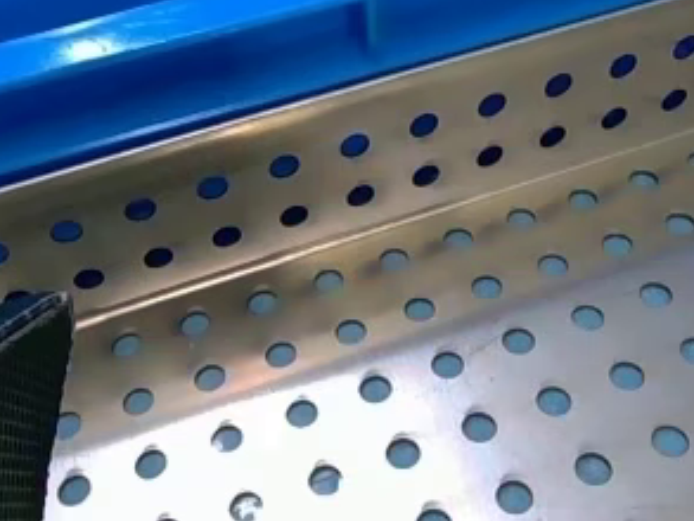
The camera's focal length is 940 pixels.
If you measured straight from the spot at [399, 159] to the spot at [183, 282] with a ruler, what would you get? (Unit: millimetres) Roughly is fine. 55
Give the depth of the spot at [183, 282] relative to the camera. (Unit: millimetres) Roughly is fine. 205
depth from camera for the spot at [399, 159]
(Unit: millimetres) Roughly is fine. 201
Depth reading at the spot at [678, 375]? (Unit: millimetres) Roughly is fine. 185
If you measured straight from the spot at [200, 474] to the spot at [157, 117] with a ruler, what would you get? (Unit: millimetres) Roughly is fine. 70
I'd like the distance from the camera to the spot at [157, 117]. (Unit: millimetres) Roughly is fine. 182
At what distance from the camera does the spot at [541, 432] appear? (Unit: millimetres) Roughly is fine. 179
